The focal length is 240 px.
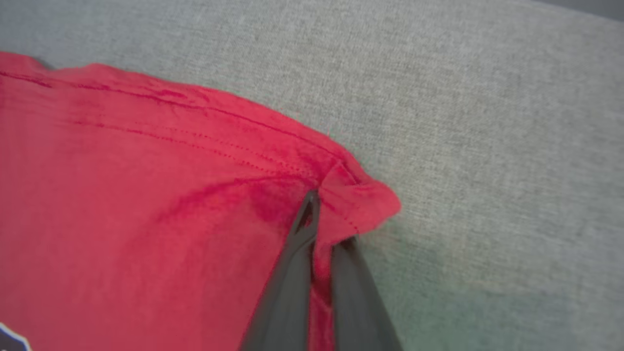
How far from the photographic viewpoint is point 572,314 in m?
0.077

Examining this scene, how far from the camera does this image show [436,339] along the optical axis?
0.083 meters
